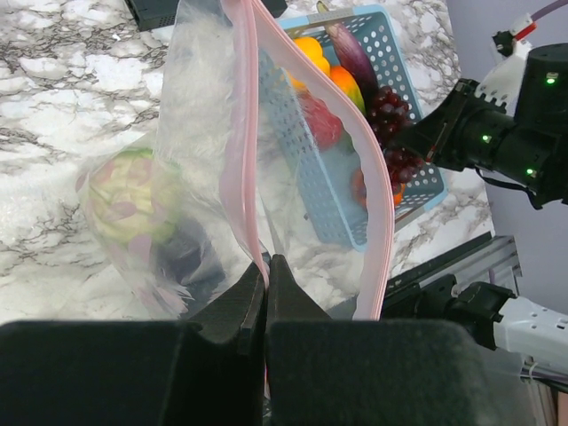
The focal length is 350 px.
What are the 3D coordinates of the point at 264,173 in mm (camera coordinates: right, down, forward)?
(-31, -60, 475)

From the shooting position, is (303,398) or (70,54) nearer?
(303,398)

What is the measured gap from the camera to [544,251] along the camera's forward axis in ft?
2.303

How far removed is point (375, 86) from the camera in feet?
1.700

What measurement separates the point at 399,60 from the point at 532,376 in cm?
72.6

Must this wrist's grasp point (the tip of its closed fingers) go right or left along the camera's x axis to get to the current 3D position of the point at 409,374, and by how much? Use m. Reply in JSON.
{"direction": "right", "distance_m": 0.017}

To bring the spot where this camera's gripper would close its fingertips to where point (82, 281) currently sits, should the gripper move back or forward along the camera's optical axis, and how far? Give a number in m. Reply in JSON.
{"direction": "forward", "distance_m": 0.212}

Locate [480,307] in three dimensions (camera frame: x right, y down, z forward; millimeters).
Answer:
(272, 127, 485)

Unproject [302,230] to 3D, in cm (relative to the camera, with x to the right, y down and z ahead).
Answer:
(2.2, 1.8, 49.9)

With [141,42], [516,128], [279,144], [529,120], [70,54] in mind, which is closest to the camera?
[529,120]

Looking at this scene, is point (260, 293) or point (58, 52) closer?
point (260, 293)

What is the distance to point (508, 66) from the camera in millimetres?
368

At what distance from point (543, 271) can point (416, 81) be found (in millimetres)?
472

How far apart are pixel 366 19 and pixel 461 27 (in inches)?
13.60

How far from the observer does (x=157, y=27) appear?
0.414m

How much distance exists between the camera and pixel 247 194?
121 millimetres

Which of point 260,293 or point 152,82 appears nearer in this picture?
point 260,293

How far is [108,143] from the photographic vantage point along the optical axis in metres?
0.382

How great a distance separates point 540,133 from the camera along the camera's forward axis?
0.318m

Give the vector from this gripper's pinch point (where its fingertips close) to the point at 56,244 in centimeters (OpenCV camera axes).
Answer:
(-22.9, 0.9, 20.3)

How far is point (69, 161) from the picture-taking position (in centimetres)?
36.3

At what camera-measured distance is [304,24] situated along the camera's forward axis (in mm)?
421

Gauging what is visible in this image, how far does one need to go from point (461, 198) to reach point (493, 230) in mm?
127

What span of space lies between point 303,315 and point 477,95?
1.314 feet

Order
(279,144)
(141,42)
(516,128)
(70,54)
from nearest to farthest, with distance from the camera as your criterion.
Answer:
(516,128) → (70,54) → (141,42) → (279,144)

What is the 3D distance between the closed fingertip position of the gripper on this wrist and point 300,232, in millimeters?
349

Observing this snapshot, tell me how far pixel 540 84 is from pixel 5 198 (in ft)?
1.644
